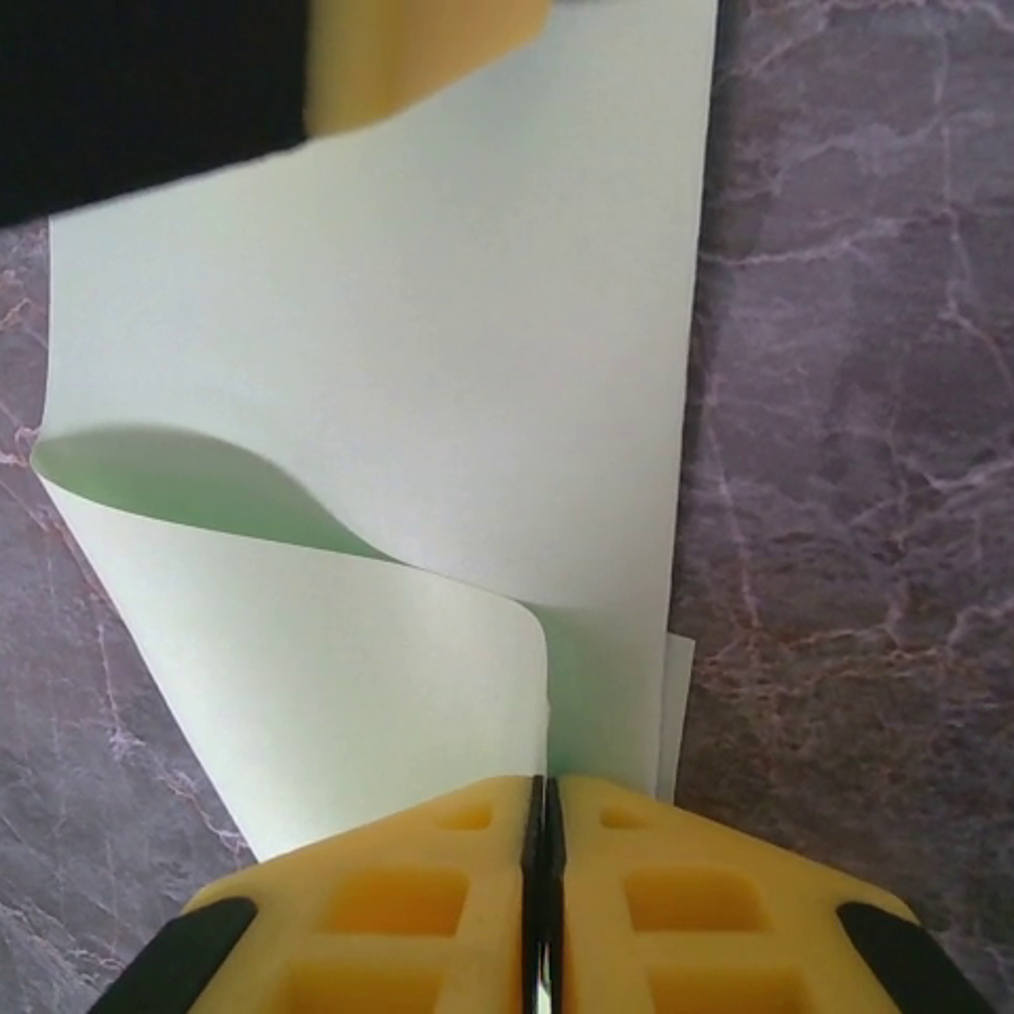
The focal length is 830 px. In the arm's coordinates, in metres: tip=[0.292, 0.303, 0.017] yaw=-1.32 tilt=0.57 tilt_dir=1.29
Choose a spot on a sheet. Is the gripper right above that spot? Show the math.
Sheet: at (391, 360)
Spot straight below the gripper: (555, 806)
Error right in the image ~ -0.020 m
Error up in the image ~ 0.050 m
Image right, in the arm's axes = (cos(yaw), sin(yaw)) = (cos(-1.32), sin(-1.32)) = (0.248, -0.969)
Image up, in the arm's axes = (-sin(yaw), cos(yaw)) = (0.969, 0.248)
Move = error right * image right + error up * image up = -0.020 * (0.248, -0.969) + 0.050 * (0.969, 0.248) = (0.043, 0.032) m
Goal = tip + move = (0.292, 0.303) + (0.043, 0.032) = (0.335, 0.335) m
Distance to move = sqrt(0.043**2 + 0.032**2) = 0.054 m
Lined up (within 0.02 m)? 0.054 >= 0.02, so no
